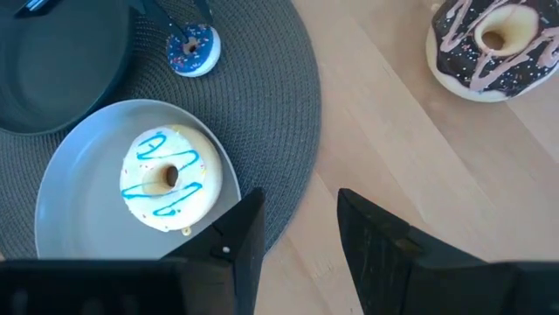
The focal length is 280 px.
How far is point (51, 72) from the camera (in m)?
0.294
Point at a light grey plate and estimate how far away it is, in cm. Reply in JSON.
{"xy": [88, 227], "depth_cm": 26.9}
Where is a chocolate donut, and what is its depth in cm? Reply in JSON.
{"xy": [487, 73], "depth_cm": 18.1}
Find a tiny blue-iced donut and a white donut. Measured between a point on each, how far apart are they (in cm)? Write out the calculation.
Tiny blue-iced donut: pixel (193, 56), depth ~ 24.1 cm
White donut: pixel (171, 174), depth ~ 23.2 cm
Offset in the image plane ~ 10.1 cm
Depth offset = 24.1 - 23.2 = 0.9 cm
Distance = sqrt(offset in the image plane**2 + depth offset**2) = sqrt(10.1**2 + 0.9**2) = 10.1 cm
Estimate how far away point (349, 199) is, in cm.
9.3
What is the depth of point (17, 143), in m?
0.301
